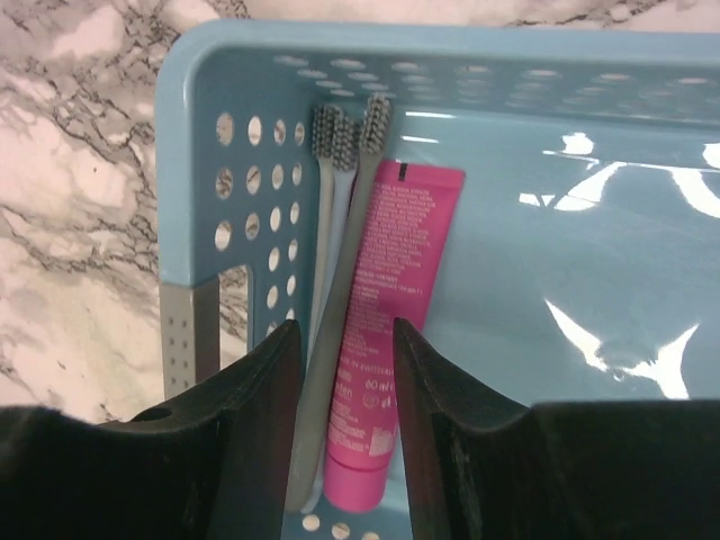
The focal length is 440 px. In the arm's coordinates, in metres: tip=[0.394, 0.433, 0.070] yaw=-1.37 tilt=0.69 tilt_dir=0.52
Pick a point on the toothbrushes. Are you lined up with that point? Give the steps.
Toothbrushes: at (343, 253)
Where the gripper would land if lowered vertically: (366, 308)
Gap right in the picture: about -0.009 m
Gap up in the picture: about 0.021 m
Picture right, in the arm's axes = (cos(yaw), sin(yaw)) = (cos(-1.37), sin(-1.37)) = (0.199, -0.980)
Picture up, in the arm's axes = (-sin(yaw), cos(yaw)) = (0.980, 0.199)
Move = gap right * picture right + gap up * picture up = -0.009 * (0.199, -0.980) + 0.021 * (0.980, 0.199) = (0.019, 0.013) m
Goal = tip + move = (0.394, 0.433) + (0.019, 0.013) = (0.413, 0.446) m
Distance to move = sqrt(0.019^2 + 0.013^2) = 0.023 m
Lined up (within 0.02 m)? 0.023 >= 0.02, so no
